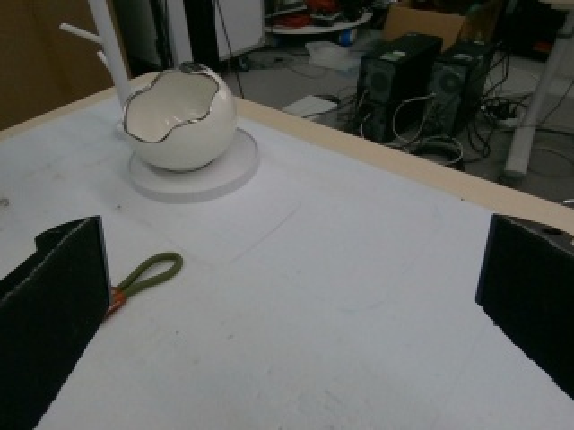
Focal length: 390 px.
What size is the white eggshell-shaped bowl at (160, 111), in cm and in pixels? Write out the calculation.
True size ≈ 12.7 cm
Edge pixels: (136, 154), (227, 86)
Apparent size = √((227 − 136)² + (154 − 86)²) = 114 px
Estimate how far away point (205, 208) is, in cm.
43.6
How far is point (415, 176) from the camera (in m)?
0.45
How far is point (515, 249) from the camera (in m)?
0.08
